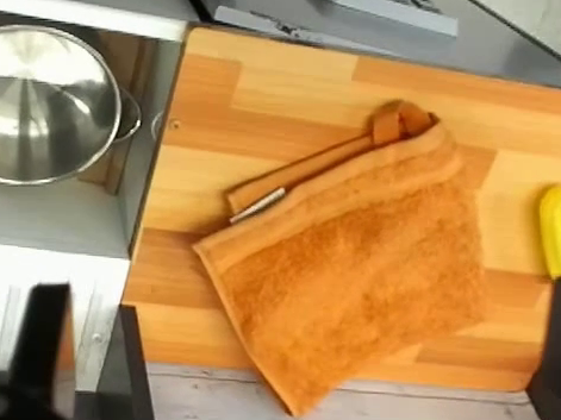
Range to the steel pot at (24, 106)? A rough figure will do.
Approx. 23 inches
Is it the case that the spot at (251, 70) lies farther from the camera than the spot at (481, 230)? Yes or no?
No
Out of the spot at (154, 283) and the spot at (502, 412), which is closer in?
The spot at (154, 283)
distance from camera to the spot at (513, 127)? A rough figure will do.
Approx. 23 inches
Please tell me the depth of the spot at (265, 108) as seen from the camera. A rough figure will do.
Approx. 21 inches
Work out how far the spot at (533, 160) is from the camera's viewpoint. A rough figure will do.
Approx. 24 inches
